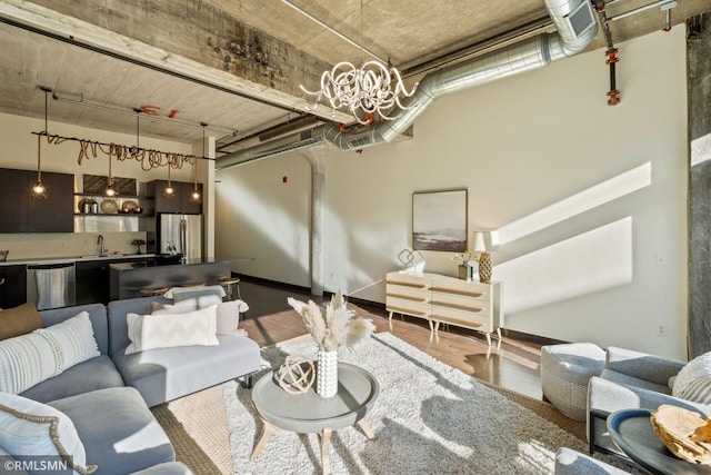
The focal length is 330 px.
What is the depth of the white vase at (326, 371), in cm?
218.0
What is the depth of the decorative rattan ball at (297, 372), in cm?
228.1
